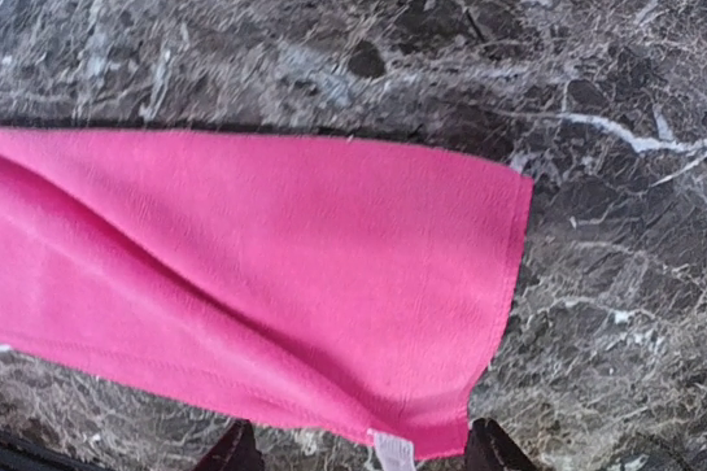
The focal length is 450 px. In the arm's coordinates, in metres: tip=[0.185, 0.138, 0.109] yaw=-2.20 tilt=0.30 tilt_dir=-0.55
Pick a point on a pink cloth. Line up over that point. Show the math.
Pink cloth: pixel (274, 280)
Going straight down, the gripper lands at: (369, 302)
Gap right in the image ~ -0.041 m
Gap up in the image ~ 0.009 m
Image right, in the arm's axes = (cos(yaw), sin(yaw)) = (cos(-2.20), sin(-2.20)) = (-0.589, -0.808)
Image up, in the arm's axes = (-sin(yaw), cos(yaw)) = (0.808, -0.589)
Move = gap right * image right + gap up * image up = -0.041 * (-0.589, -0.808) + 0.009 * (0.808, -0.589) = (0.031, 0.028) m
Target = tip + move = (0.185, 0.138) + (0.031, 0.028) = (0.216, 0.166) m
Length of the move = sqrt(0.031**2 + 0.028**2) = 0.042 m
Lined up to begin with (within 0.02 m)? 0.042 >= 0.02, so no
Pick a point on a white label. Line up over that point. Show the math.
White label: pixel (395, 452)
Going straight down, the gripper lands at: (369, 302)
Gap right in the image ~ 0.012 m
Gap up in the image ~ -0.084 m
Image right, in the arm's axes = (cos(yaw), sin(yaw)) = (cos(-2.20), sin(-2.20)) = (-0.589, -0.808)
Image up, in the arm's axes = (-sin(yaw), cos(yaw)) = (0.808, -0.589)
Move = gap right * image right + gap up * image up = 0.012 * (-0.589, -0.808) + (-0.084) * (0.808, -0.589) = (-0.075, 0.040) m
Target = tip + move = (0.185, 0.138) + (-0.075, 0.040) = (0.110, 0.178) m
Length of the move = sqrt((-0.075)**2 + 0.040**2) = 0.085 m
Lined up to begin with (within 0.02 m)? 0.085 >= 0.02, so no
